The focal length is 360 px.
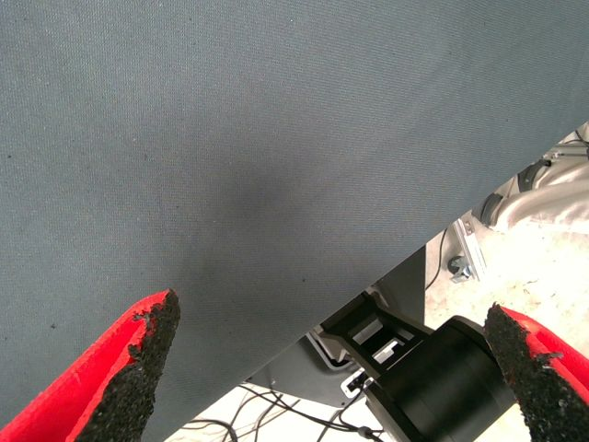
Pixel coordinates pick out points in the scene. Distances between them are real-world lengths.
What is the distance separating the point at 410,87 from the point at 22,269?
0.19 m

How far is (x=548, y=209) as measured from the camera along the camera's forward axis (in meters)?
1.16

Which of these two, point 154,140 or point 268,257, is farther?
point 268,257

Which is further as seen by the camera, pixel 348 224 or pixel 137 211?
pixel 348 224

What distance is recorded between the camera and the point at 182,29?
14.2 cm

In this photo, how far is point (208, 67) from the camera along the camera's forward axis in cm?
14.8

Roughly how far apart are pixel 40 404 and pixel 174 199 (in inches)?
4.00

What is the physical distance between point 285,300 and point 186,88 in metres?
0.11

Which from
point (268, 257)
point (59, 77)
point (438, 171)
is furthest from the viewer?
point (438, 171)

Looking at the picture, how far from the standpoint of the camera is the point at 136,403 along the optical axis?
0.07m

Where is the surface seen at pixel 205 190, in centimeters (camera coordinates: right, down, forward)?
(-4.2, -1.5, 15.7)

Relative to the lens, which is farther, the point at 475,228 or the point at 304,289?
the point at 475,228

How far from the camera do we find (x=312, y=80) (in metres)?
0.16

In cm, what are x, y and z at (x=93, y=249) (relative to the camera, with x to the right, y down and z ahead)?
(-8.6, 1.0, 14.7)

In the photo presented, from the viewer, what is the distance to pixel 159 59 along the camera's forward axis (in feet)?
0.46

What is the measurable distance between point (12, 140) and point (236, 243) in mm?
94

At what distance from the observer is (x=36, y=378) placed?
150mm

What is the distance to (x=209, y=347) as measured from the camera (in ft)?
0.56

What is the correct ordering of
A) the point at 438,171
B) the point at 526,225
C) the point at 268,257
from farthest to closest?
the point at 526,225
the point at 438,171
the point at 268,257

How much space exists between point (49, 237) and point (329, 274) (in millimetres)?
126

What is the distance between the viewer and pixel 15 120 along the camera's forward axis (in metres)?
0.13

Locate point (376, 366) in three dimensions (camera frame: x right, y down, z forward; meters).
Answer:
(0.116, 0.215, 0.543)

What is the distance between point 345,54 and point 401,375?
0.41m
